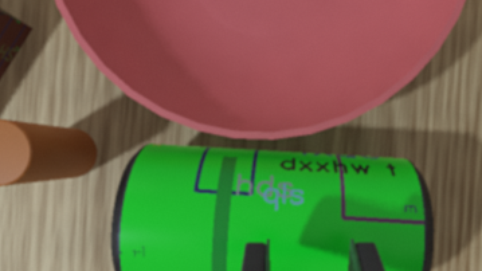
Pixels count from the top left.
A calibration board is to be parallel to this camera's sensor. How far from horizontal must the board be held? 6 degrees
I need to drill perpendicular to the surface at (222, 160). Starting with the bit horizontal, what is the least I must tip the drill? 31 degrees
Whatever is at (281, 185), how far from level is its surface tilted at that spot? 37 degrees
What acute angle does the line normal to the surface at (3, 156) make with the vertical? 0 degrees
